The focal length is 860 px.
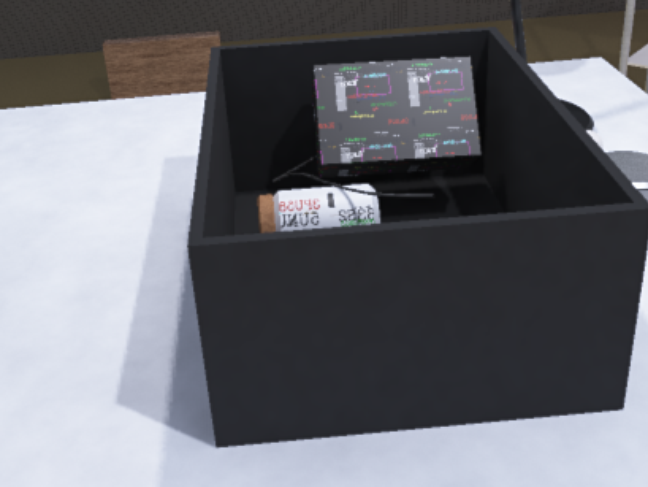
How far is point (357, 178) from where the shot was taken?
96.2cm

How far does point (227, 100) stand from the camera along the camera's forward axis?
2.960 feet

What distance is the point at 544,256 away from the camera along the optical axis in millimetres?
564

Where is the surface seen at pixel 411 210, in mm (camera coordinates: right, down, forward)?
(92, -35, 905)

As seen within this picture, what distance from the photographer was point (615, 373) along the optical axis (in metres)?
0.62

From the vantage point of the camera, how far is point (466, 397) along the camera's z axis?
62.1cm

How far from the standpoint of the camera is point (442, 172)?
96.7 centimetres

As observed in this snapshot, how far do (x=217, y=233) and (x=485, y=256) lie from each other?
219 mm

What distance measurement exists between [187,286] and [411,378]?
0.28 metres

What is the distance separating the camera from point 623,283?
1.903 feet

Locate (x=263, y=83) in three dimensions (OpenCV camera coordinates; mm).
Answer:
(-64, -169, 895)

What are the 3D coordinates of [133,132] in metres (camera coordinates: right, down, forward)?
(-0.252, -0.147, 1.125)

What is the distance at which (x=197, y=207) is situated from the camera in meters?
0.58

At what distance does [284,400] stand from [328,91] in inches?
13.15

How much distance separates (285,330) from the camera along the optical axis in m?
0.58
